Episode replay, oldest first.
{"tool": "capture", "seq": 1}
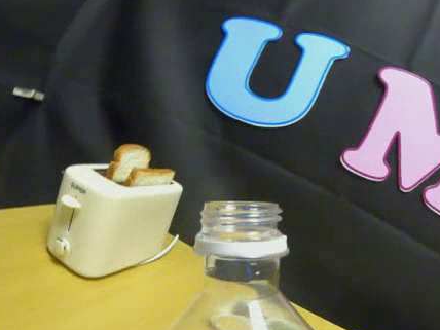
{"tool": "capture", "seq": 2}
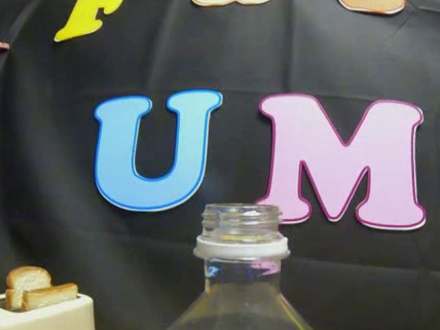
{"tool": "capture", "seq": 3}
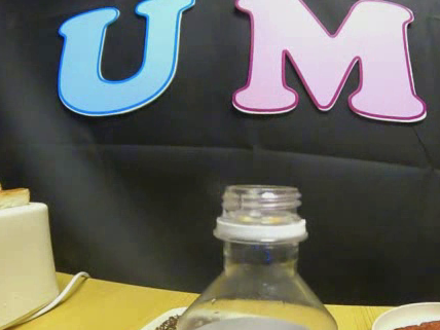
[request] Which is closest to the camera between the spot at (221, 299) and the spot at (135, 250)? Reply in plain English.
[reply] Of the spot at (221, 299) and the spot at (135, 250), the lower depth value goes to the spot at (221, 299).
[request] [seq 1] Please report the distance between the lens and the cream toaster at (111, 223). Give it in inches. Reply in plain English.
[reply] The cream toaster at (111, 223) has a depth from the camera of 18.5 in.
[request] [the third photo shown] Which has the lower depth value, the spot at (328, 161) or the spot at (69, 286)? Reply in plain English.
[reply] Comparing how far the spot at (328, 161) and the spot at (69, 286) are from the camera, the nearer is the spot at (69, 286).
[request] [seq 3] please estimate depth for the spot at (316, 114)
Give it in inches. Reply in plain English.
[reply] In camera coordinates, the spot at (316, 114) has a depth of 21.7 in.
